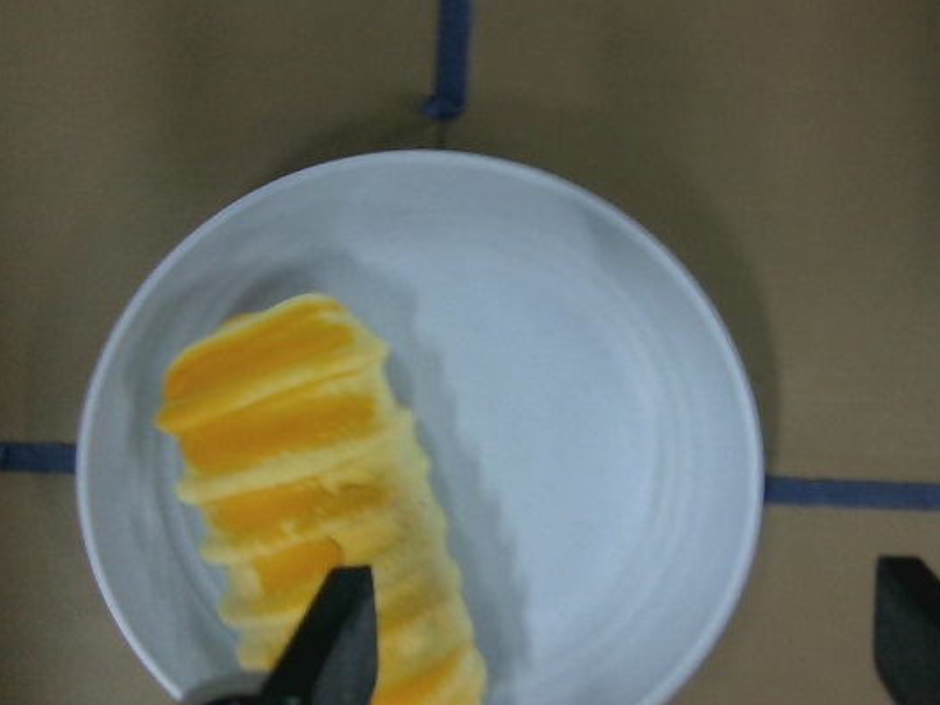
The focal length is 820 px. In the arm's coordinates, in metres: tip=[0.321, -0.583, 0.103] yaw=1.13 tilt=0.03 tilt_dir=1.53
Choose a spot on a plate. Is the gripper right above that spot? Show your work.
Plate: at (564, 364)
Spot straight below the gripper: (585, 427)
Error right in the picture ≈ -0.007 m
Error up in the picture ≈ 0.021 m
Picture right, in the arm's axes = (cos(yaw), sin(yaw)) = (cos(1.13), sin(1.13)) = (0.427, 0.904)
Picture up, in the arm's axes = (-sin(yaw), cos(yaw)) = (-0.904, 0.427)
Move = error right · picture right + error up · picture up = -0.007 · (0.427, 0.904) + 0.021 · (-0.904, 0.427) = (-0.022, 0.003) m
Target = tip + move = (0.321, -0.583) + (-0.022, 0.003) = (0.299, -0.580) m
Length of the move = √((-0.022)² + 0.003²) = 0.022 m
Lined up (within 0.02 m)? 0.022 ≥ 0.02, so no
